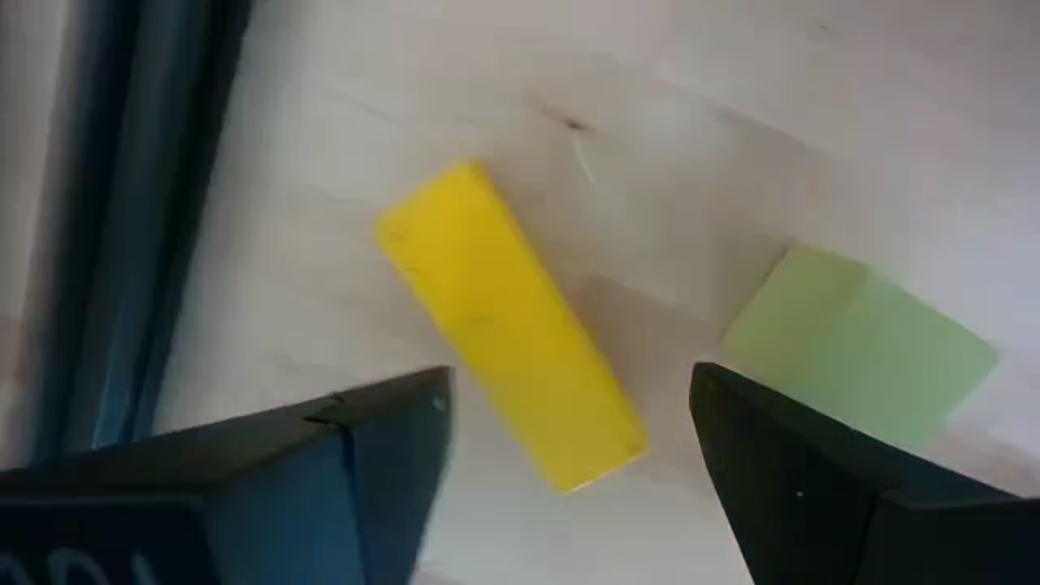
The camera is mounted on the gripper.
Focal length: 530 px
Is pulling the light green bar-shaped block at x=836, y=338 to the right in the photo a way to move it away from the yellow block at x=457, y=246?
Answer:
Yes
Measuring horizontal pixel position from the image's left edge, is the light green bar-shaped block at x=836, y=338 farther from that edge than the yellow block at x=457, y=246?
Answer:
Yes
